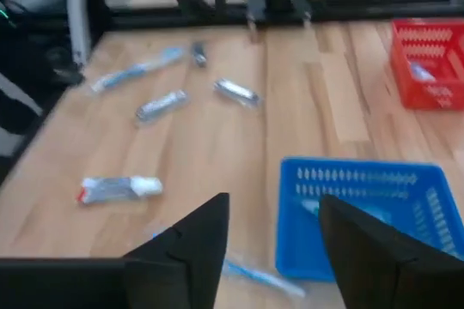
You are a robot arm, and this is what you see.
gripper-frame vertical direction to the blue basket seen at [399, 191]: down
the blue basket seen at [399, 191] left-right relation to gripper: right
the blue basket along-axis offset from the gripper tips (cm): 16.5
